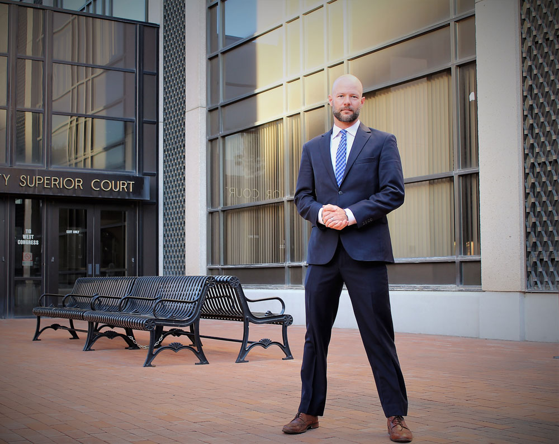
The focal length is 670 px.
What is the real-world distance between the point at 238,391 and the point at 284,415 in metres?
1.13

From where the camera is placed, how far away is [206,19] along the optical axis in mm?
17312

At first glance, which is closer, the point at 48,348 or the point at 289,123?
the point at 48,348

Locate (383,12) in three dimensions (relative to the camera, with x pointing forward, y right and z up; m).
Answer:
(12.17, 1.89, 3.81)

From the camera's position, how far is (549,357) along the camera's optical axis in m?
7.73

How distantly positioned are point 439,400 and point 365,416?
2.98ft

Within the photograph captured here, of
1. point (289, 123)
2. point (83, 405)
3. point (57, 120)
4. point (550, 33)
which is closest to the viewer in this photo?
point (83, 405)

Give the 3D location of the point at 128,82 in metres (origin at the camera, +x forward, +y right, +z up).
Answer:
(18.25, -4.10, 3.80)

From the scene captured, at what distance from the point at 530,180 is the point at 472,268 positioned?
164cm

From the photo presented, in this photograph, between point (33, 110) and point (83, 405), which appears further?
point (33, 110)

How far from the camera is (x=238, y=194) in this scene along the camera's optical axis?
16125 mm

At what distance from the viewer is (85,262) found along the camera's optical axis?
56.6 feet

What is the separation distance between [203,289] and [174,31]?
12.3 metres

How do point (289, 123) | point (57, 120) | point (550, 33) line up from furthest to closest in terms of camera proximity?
point (57, 120), point (289, 123), point (550, 33)

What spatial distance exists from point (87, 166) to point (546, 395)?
1422cm

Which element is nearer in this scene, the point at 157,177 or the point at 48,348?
the point at 48,348

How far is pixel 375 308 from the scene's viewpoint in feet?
12.8

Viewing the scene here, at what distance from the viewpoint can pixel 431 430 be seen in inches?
163

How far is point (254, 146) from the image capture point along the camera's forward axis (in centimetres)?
1563

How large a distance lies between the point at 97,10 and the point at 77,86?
15.2ft

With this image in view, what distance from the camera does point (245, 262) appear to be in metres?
15.9

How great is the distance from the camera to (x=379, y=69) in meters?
12.3

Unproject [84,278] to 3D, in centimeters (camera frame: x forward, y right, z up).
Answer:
(1156, -337, -97)
